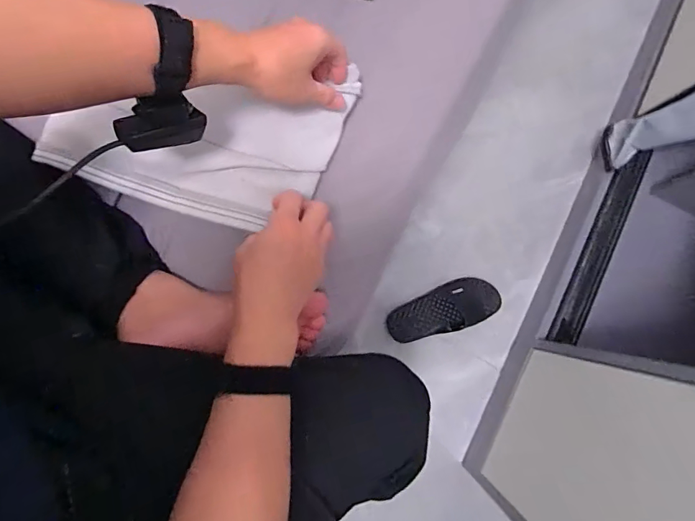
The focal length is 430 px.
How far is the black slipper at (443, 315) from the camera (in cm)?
94.1
